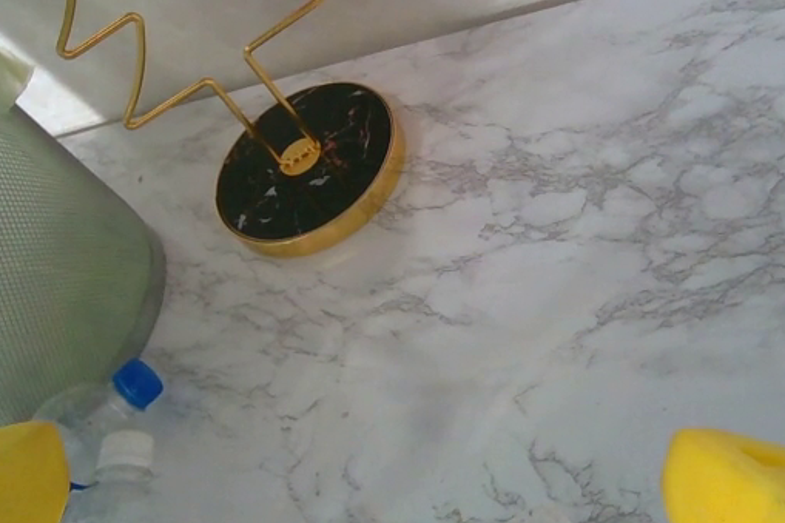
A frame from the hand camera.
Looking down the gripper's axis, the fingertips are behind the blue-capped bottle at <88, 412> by 22.5 cm.
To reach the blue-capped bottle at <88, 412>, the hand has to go left.
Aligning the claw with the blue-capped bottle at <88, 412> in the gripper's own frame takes 17.5 cm to the left and 19.5 cm down.
